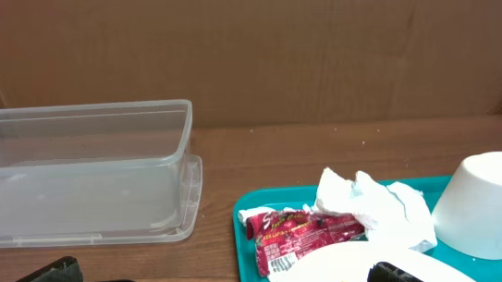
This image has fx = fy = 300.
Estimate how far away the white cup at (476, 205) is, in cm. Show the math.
Real span ≈ 10.1 cm
Opposite edges: (476, 155), (476, 256)
Span in the image = 256 − 155 = 101 px
Distance = focal length × real span / span in the image = 300 × 10.1 / 101 = 30.0 cm
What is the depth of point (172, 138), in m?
0.454
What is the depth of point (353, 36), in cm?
53.3
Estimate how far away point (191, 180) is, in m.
0.431
